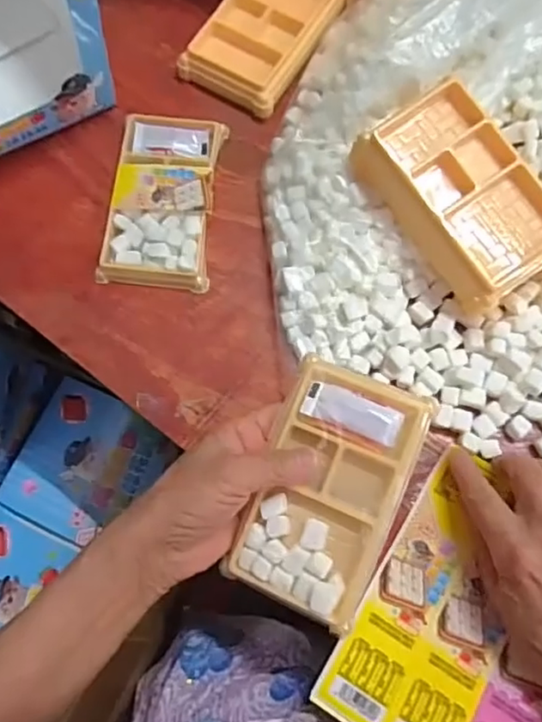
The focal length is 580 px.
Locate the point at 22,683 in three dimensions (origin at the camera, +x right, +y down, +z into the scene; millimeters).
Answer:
(-120, 155, 280)

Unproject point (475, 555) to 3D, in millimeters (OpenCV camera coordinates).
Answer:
(127, 121, 363)

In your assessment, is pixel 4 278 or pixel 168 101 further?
pixel 168 101

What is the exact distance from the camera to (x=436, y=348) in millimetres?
395

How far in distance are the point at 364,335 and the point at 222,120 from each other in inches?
8.20

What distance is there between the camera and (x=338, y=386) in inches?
13.28

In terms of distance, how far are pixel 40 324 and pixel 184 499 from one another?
18.4cm

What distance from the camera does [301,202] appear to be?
412 millimetres

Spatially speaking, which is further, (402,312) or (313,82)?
(313,82)

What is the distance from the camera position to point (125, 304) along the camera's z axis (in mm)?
409

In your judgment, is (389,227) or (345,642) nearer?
(345,642)

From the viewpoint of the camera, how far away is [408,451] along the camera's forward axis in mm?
323

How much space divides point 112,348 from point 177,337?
44mm

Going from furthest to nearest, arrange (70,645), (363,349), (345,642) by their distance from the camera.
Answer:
1. (363,349)
2. (345,642)
3. (70,645)

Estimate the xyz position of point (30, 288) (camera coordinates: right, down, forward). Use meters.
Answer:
(-0.170, -0.052, 0.408)

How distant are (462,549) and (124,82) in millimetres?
428

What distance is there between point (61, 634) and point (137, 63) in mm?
422

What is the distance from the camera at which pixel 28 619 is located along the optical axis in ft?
0.937

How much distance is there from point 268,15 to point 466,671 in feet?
1.587

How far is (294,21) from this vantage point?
455 millimetres

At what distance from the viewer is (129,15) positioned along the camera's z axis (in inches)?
19.29

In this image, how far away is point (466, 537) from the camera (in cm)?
36.6

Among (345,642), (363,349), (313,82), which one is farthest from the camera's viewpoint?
(313,82)
